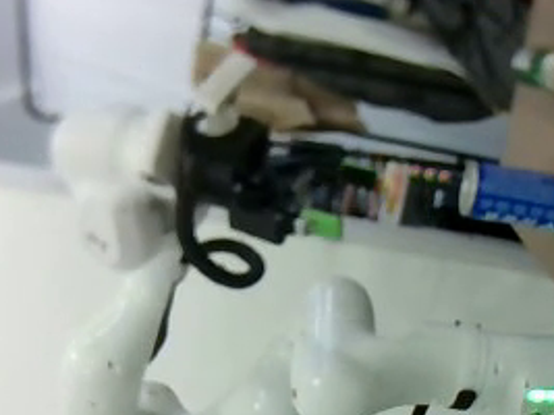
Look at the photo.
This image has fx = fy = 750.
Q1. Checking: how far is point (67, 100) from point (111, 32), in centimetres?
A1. About 23.4 cm

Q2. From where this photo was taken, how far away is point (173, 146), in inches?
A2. About 28.5 in

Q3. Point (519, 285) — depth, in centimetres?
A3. About 161.3 cm

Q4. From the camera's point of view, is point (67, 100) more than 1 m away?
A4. Yes

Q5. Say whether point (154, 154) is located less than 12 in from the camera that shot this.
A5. No

